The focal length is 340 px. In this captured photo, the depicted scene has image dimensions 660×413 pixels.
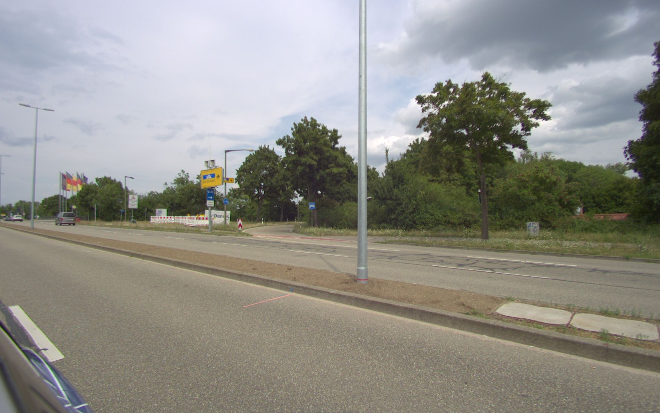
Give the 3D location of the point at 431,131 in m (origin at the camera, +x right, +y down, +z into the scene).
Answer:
(5.59, -3.77, 18.01)

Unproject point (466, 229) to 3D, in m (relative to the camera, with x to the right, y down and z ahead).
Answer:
(10.40, 1.71, 25.23)

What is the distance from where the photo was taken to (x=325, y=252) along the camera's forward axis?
528 inches

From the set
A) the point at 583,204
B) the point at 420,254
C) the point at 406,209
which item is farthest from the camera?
the point at 406,209

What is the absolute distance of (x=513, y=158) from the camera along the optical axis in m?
17.1

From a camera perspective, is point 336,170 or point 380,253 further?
point 336,170

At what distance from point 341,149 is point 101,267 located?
1160 inches

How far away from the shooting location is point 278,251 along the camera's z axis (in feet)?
45.0

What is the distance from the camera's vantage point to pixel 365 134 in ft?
19.6

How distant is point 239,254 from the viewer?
12303mm

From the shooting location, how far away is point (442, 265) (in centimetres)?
997

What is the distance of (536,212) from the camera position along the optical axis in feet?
73.1

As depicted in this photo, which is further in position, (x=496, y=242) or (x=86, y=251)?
(x=496, y=242)

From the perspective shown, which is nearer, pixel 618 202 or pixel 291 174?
pixel 291 174

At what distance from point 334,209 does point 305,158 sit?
11819 millimetres

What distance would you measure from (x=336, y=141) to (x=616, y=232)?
25749mm

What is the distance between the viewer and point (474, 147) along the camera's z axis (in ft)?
68.3

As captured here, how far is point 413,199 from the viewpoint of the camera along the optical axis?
27737 mm

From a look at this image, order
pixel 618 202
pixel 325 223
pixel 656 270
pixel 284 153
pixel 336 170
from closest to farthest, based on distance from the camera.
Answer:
pixel 656 270 < pixel 336 170 < pixel 284 153 < pixel 325 223 < pixel 618 202

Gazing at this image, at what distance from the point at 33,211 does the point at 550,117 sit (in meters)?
38.0

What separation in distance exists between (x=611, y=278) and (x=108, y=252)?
1516 centimetres

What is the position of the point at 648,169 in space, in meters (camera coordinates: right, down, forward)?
(17.19, -1.84, 18.21)

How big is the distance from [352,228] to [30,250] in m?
26.0
